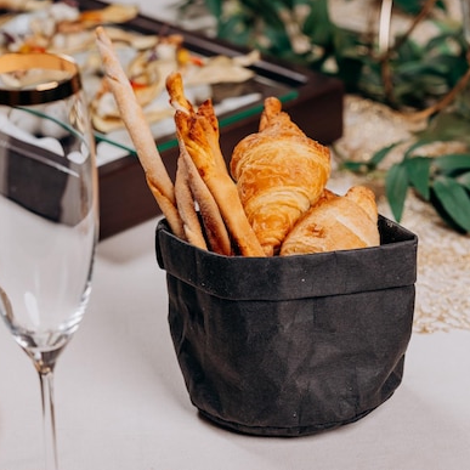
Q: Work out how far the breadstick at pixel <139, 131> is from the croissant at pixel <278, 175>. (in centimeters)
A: 9.3 cm
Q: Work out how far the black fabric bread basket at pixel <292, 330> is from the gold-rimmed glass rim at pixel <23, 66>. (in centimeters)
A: 21.7 cm
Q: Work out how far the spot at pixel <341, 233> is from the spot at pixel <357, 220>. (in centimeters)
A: 1.5 cm
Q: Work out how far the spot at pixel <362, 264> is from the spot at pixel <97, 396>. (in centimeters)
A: 19.8 cm
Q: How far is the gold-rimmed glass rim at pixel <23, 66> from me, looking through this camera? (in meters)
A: It's roughly 0.824 m from the lens.
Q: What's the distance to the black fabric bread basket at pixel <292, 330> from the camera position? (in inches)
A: Close to 36.6 in.
